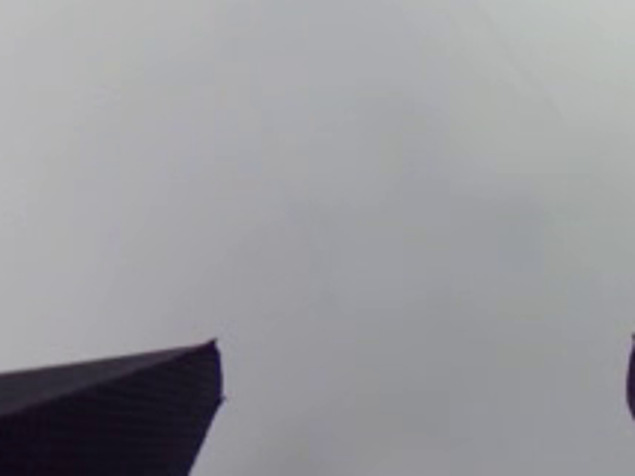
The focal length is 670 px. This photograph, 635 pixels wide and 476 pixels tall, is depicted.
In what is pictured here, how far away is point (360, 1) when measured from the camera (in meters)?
0.211

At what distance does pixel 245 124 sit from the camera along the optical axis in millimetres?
223

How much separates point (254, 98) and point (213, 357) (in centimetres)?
12.8

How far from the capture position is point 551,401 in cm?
22.2

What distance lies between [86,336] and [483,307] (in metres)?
0.148

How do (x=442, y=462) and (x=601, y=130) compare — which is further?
(x=442, y=462)

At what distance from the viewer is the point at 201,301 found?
0.235m

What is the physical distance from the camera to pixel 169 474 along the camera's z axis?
0.309ft

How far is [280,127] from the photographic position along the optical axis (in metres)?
0.222

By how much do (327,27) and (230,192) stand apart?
0.212 feet

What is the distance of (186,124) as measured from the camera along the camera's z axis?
226 mm

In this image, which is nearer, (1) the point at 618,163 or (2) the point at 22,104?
(1) the point at 618,163

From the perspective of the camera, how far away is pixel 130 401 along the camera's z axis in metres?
0.084

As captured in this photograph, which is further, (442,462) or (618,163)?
(442,462)

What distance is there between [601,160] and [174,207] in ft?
0.484

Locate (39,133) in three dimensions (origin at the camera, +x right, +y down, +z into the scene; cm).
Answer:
(-10.7, -3.7, 23.6)

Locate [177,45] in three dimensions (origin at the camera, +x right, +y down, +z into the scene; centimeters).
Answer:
(-5.0, -6.6, 22.3)

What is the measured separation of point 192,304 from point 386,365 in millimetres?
72

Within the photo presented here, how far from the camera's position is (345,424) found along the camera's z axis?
0.768ft

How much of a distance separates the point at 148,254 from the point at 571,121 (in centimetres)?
15.4

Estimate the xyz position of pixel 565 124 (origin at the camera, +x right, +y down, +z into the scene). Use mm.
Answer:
(82, -37, 207)
